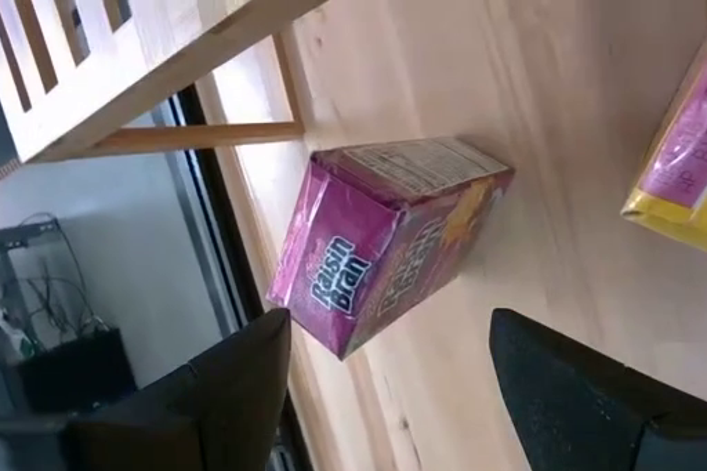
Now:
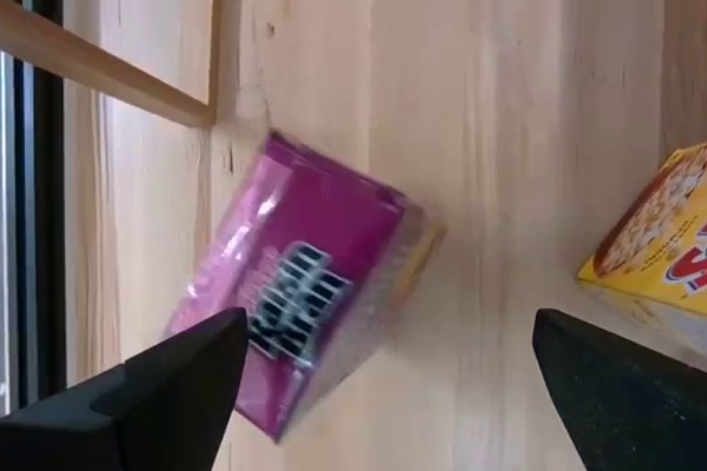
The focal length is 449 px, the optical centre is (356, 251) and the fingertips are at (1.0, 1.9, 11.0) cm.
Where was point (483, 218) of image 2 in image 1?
[530, 137]
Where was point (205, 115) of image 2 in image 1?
[294, 129]
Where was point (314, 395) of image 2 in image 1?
[367, 330]
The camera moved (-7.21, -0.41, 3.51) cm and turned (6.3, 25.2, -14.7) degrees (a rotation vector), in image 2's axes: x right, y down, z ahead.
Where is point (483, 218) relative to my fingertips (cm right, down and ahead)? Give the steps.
In image 1: (530, 137)
Lens distortion: small
Corrected for the turn = (530, 137) rotated by (-6.3, -25.2, 14.7) degrees = (340, 214)
Parallax in x = 340 - 483 = -143 px
Pixels from centre = 340 - 356 = -16 px
Depth = (focal length × move right - pixels from centre × move ahead) / parallax = (449 × (-7.21) - (-16) × 3.51) / (-143) = (-3237.29 - (-56.16)) / (-143) = -3181.13 / (-143) = 22.2 cm
Right of the camera = (x - centre x) × depth / focal length = (483 - 356) × 22.2 / 449 = 6.3 cm
Down from the camera = (y - centre y) × depth / focal length = (218 - 251) × 22.2 / 449 = -1.6 cm
Offset = (right, down, depth) - fingertips = (6.3, -1.6, 22.2) - (1.0, 1.9, 11.0) = (5.3, -3.5, 11.2) cm
Would the fingertips close on that exact spot? no
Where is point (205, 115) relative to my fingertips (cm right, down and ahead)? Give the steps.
In image 1: (294, 129)
Lens distortion: small
Corrected for the turn = (294, 129) rotated by (-6.3, -25.2, 14.7) degrees = (106, 125)
Parallax in x = 106 - 205 = -99 px
Pixels from centre = 106 - 356 = -250 px
Depth = (focal length × move right - pixels from centre × move ahead) / parallax = (449 × (-7.21) - (-250) × 3.51) / (-99) = (-3237.29 - (-877.5)) / (-99) = -2359.79 / (-99) = 23.8 cm
Right of the camera = (x - centre x) × depth / focal length = (205 - 356) × 23.8 / 449 = -8.0 cm
Down from the camera = (y - centre y) × depth / focal length = (115 - 251) × 23.8 / 449 = -7.2 cm
Offset = (right, down, depth) - fingertips = (-8.0, -7.2, 23.8) - (1.0, 1.9, 11.0) = (-9.0, -9.1, 12.8) cm
Would the fingertips close on that exact spot? no
